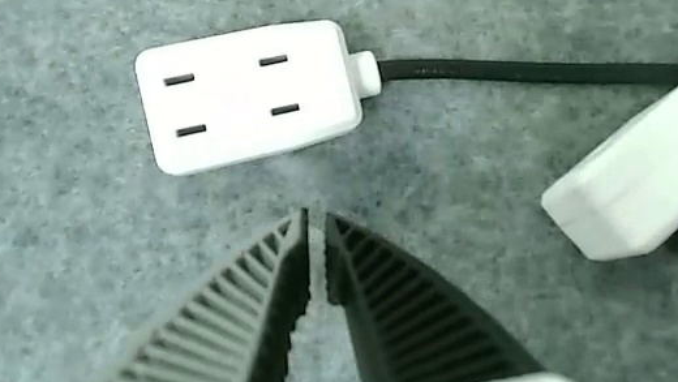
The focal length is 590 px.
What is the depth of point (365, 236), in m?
0.118
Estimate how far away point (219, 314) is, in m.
0.094
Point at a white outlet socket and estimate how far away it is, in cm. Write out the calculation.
Pixel: (247, 95)
Endpoints: (146, 116), (375, 65)
Size in pixels = sqrt((375 - 146)^2 + (116 - 65)^2) = 235 px
True size ≈ 5.6 cm
Depth = focal length * true size / size in pixels = 590 * 5.6 / 235 = 14.1 cm
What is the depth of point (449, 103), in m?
0.156
